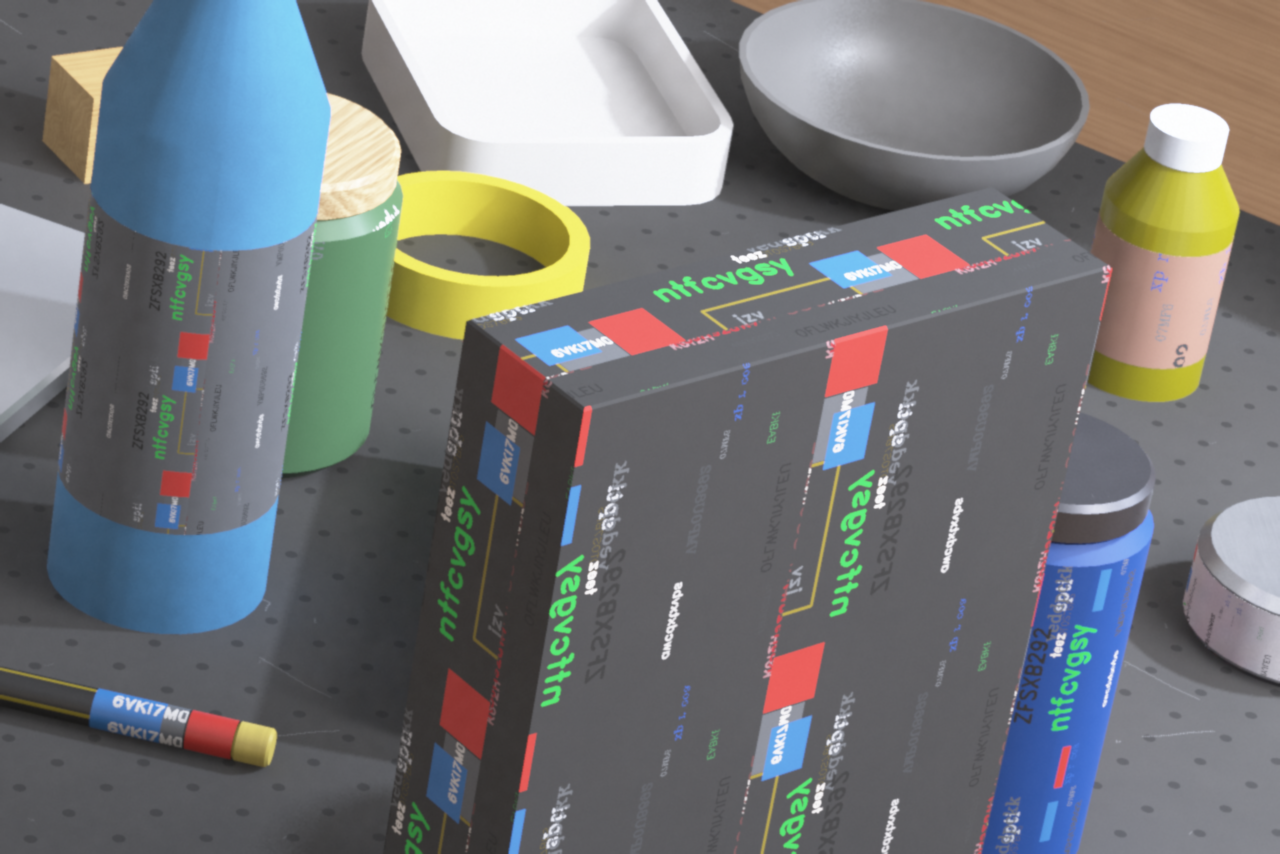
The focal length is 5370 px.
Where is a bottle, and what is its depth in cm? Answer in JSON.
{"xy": [1163, 257], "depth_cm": 204.5}
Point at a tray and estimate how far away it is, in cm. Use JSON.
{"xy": [552, 96], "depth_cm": 221.9}
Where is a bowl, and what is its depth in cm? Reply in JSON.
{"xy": [908, 99], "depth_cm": 224.9}
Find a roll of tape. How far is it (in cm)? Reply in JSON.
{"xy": [488, 219], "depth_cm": 210.5}
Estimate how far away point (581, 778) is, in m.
1.531
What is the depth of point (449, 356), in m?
2.025
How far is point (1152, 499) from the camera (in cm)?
201.2
